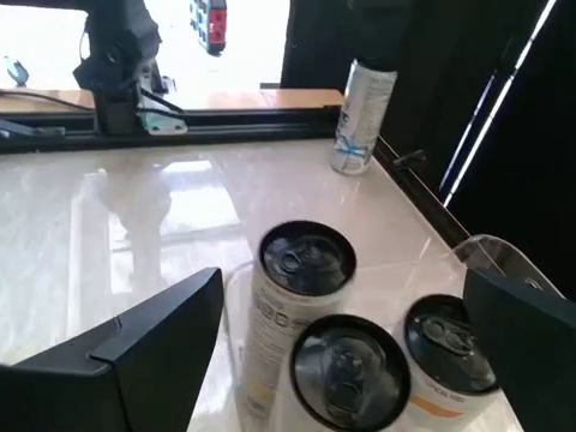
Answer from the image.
Prompt: is point (x=317, y=274) behind point (x=207, y=210) depth-wise
Response: No.

Prompt: Depth of point (x=169, y=353) from the viewer? Answer in metres. Tell me briefly.
Response: About 0.076 m.

Prompt: How much distance lies between point (x=207, y=210) and point (x=319, y=388), point to point? Answer in metres. Tell me briefly.
Response: Close to 0.340 m.

Prompt: As seen in the photo, which lies farther from the camera: point (x=319, y=388) or point (x=65, y=163)? Tell me briefly.
Response: point (x=65, y=163)

Prompt: how far away is point (x=353, y=376) from the camera in this shot
Answer in metres. Tell me briefly.
Response: 0.162 m from the camera.

Prompt: How far is point (x=353, y=376) located from point (x=545, y=21)? Answer in metres. Tell me briefly.
Response: Estimated: 0.957 m.

Prompt: How far is point (x=65, y=163) to point (x=169, y=353)? Answer in metres. Tell me briefly.
Response: That's roughly 0.497 m.

